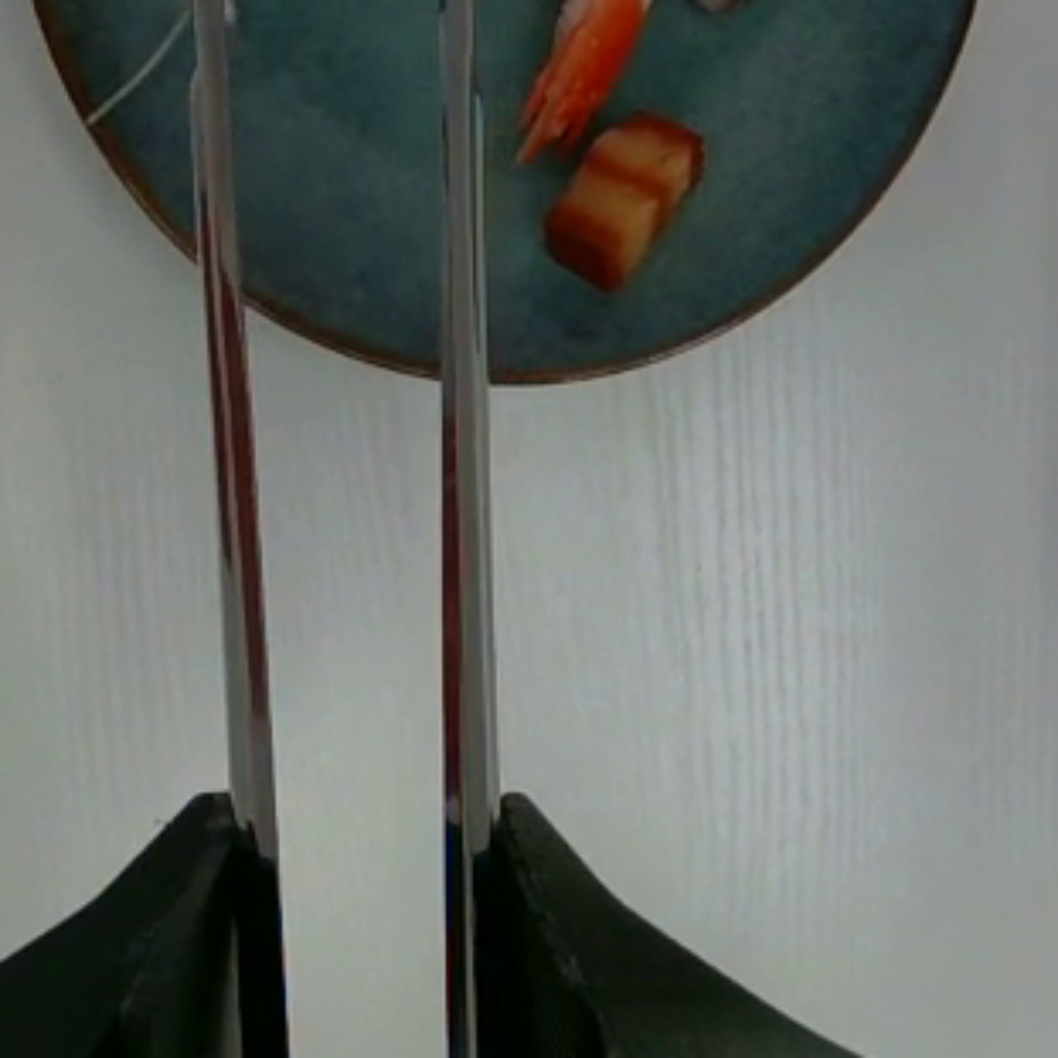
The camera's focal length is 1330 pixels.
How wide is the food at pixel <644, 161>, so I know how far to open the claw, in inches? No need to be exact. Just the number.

1

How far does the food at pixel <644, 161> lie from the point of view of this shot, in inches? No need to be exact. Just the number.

11

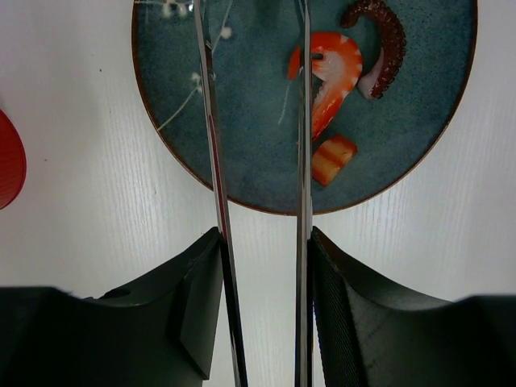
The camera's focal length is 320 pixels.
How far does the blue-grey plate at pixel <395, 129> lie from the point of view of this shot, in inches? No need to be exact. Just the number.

9

